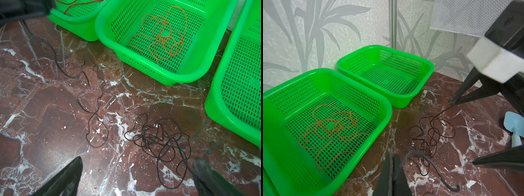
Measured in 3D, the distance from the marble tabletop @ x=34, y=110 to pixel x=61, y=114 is 7.3cm.
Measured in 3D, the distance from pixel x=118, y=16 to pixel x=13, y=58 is 33.9cm.
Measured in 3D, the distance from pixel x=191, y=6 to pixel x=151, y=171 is 50.0cm.
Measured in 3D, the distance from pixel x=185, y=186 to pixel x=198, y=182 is 19.7cm.
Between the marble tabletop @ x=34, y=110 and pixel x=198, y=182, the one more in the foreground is pixel x=198, y=182.
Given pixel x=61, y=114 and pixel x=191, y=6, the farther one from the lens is pixel x=191, y=6.
